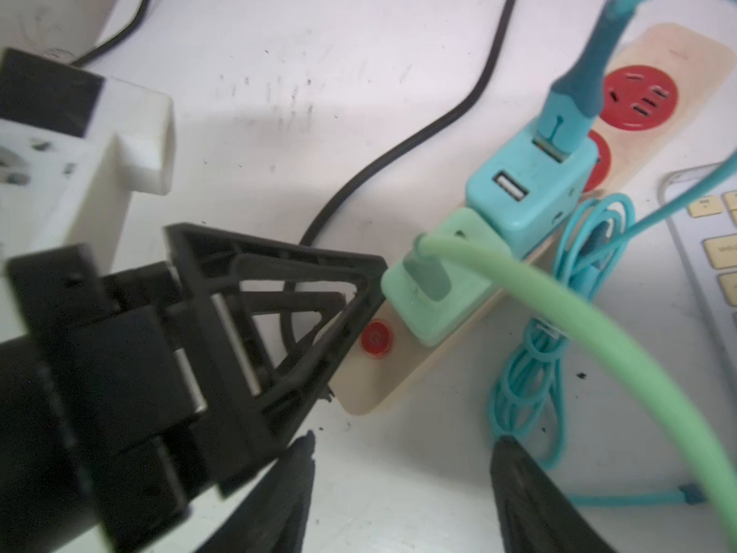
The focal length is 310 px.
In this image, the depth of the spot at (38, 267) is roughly 7.9 centimeters.
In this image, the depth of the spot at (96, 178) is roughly 11.6 centimeters.
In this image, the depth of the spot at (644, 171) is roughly 16.1 centimeters.
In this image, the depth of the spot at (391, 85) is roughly 23.7 centimeters.
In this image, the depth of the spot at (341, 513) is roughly 15.9 centimeters.
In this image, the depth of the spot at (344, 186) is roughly 21.6 centimeters.
